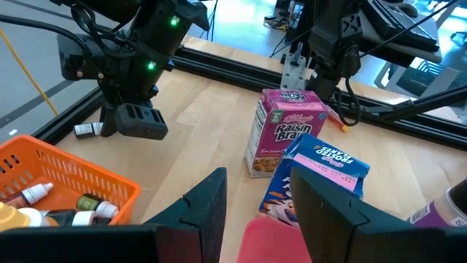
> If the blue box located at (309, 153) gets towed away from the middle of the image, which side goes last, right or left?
left
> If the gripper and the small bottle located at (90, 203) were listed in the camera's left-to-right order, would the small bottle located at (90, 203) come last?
no
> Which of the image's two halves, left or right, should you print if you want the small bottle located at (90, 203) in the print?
left
